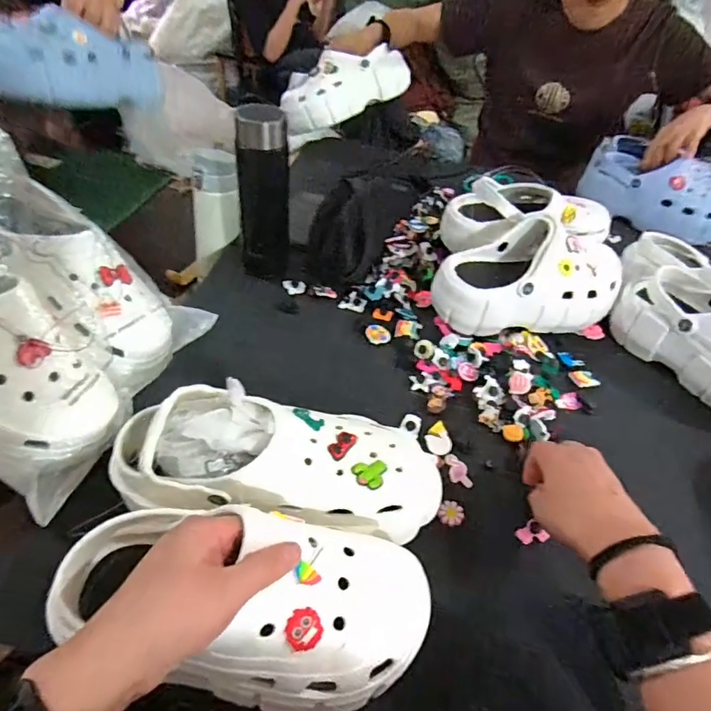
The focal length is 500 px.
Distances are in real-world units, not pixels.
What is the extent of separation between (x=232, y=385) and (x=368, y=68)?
761 millimetres

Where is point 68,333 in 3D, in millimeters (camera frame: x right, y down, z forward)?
(-246, -19, 426)

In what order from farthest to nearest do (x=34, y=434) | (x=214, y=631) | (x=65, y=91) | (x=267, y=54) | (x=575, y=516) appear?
(x=267, y=54)
(x=65, y=91)
(x=34, y=434)
(x=575, y=516)
(x=214, y=631)

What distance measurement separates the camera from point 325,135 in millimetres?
1061

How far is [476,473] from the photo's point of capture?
0.492 metres

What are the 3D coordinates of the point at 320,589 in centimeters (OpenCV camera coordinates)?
(-2.2, 15.1, 32.1)

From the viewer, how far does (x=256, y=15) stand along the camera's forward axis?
80.63 inches

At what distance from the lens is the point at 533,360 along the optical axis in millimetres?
602

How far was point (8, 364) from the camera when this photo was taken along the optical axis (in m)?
0.397

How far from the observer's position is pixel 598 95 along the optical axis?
3.500 feet

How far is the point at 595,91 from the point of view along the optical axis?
1067mm

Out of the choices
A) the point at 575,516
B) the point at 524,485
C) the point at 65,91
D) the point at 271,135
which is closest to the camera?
the point at 575,516

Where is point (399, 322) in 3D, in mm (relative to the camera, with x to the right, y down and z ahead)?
(56, -42, 634)

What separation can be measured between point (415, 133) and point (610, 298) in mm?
1803

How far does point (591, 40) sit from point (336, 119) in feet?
1.882

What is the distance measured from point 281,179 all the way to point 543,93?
0.736 meters

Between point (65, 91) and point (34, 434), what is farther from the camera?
point (65, 91)

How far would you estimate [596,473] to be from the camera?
37.9 centimetres

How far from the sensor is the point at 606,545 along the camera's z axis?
0.338 metres

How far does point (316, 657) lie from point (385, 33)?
111.2 centimetres

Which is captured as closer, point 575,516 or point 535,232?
point 575,516

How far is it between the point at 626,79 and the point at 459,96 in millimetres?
1388

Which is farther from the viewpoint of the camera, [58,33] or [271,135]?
[58,33]
